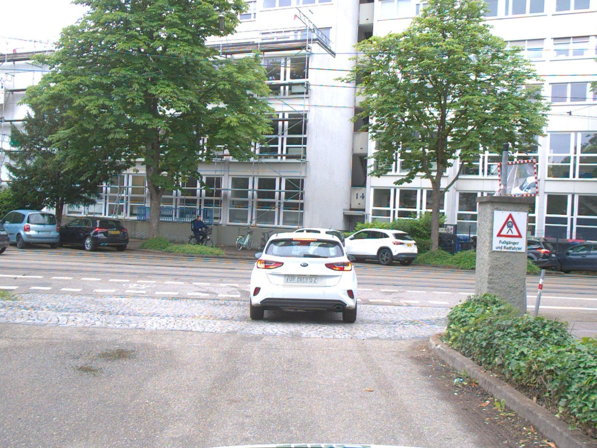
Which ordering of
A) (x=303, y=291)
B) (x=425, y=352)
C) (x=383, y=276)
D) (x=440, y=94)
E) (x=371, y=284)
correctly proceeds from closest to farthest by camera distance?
1. (x=425, y=352)
2. (x=303, y=291)
3. (x=371, y=284)
4. (x=383, y=276)
5. (x=440, y=94)

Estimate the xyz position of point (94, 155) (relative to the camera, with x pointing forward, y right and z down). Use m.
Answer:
(29.66, -10.09, -3.23)

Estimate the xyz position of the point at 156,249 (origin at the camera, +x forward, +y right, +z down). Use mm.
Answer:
(27786, -6556, 1102)

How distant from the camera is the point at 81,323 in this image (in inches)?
338

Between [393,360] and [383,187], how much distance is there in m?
34.6

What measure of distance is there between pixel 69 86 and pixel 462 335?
2162 cm

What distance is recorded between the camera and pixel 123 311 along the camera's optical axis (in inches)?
412

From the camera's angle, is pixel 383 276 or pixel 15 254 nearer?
pixel 383 276

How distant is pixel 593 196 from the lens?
37.8 metres

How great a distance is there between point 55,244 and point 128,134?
5848 mm

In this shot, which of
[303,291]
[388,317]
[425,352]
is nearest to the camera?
[425,352]

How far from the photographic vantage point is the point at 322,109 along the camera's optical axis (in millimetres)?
36822

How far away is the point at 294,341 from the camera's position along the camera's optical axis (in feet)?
26.4

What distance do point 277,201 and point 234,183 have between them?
3428 mm

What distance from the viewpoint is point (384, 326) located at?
9742 millimetres

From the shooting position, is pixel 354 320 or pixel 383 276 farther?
pixel 383 276

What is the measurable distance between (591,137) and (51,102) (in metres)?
33.9

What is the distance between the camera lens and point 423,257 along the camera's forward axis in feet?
96.1

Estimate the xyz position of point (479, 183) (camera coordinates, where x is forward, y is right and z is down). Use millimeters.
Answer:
(40255, 12038, -2585)

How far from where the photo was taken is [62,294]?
13194mm

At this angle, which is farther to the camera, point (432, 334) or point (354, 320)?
point (354, 320)

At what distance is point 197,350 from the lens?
715 centimetres

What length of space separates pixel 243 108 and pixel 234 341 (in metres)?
19.9
